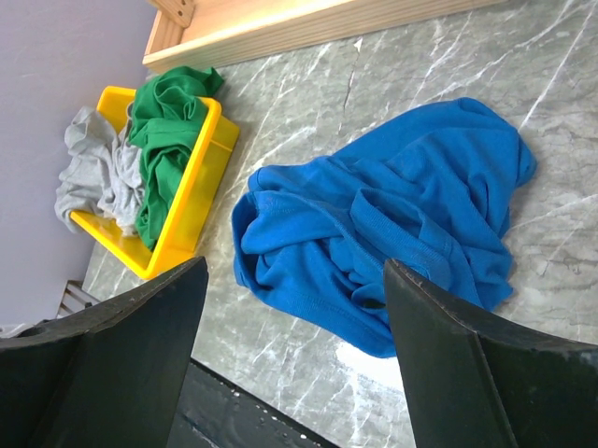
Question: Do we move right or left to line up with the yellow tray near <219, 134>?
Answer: left

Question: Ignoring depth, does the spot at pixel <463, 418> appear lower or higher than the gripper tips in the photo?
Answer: lower

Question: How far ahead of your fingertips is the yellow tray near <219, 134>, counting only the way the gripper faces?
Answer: 31.5 centimetres

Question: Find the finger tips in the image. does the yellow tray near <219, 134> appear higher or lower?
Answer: higher

